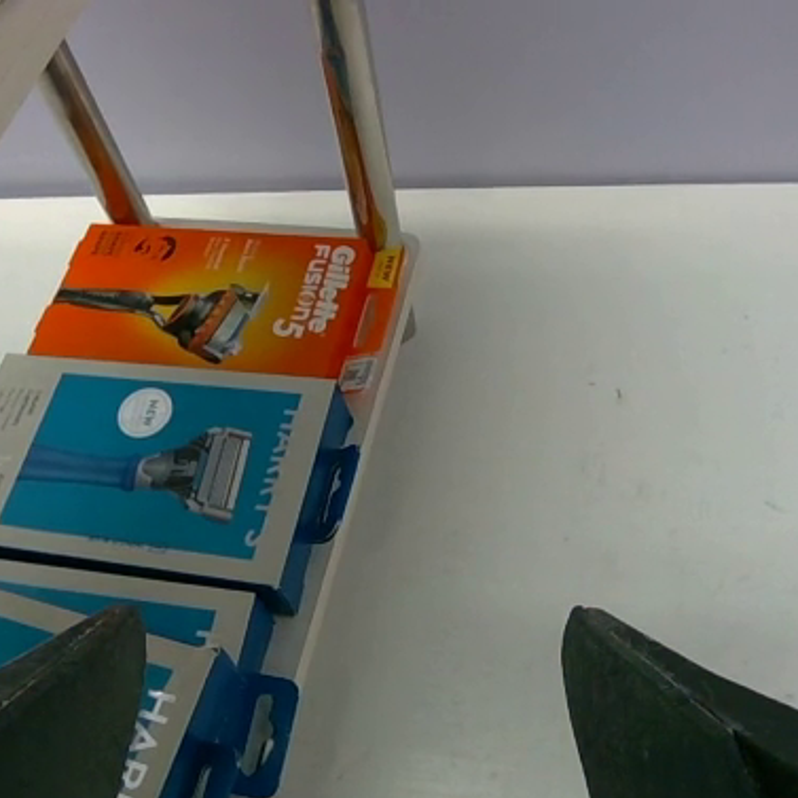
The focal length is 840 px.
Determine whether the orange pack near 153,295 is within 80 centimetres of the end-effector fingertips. Yes.
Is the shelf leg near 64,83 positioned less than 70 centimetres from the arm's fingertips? Yes.
